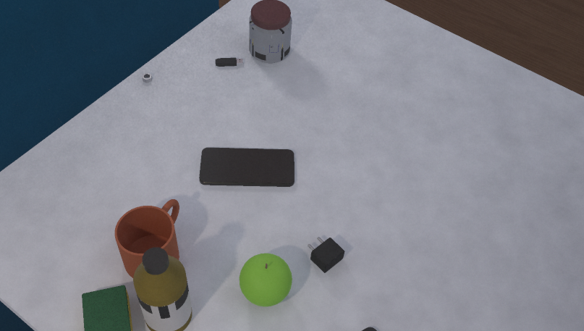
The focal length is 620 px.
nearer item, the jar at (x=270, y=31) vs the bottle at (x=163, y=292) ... The bottle
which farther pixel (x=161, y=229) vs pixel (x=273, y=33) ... Pixel (x=273, y=33)
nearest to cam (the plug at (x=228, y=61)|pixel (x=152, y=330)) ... Pixel (x=152, y=330)
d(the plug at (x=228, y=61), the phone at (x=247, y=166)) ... 0.245 meters
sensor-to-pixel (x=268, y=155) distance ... 1.022 meters
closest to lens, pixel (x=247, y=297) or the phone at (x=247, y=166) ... Pixel (x=247, y=297)
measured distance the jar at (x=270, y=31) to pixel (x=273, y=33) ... 0.007 meters
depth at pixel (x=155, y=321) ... 0.797 meters
